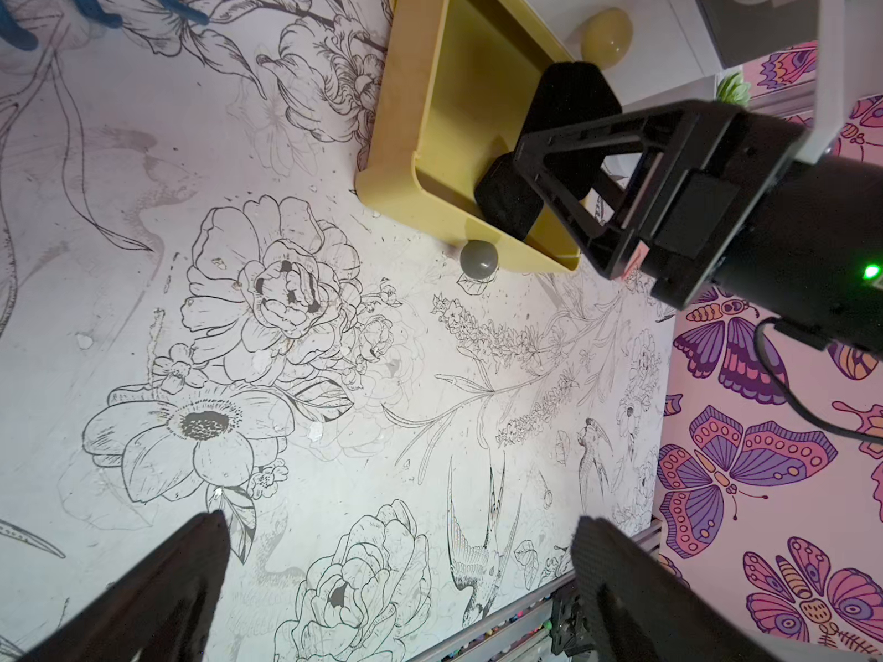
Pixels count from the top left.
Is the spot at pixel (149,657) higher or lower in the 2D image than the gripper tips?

In the 2D image, the spot at pixel (149,657) appears lower than the gripper tips.

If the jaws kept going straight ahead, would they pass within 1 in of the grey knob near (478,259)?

No

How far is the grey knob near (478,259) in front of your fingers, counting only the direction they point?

20.1 cm ahead.

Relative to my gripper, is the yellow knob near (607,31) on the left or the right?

Right for the yellow knob near (607,31).

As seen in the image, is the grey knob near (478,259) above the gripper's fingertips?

Yes.

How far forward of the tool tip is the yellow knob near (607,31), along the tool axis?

21.3 cm forward.

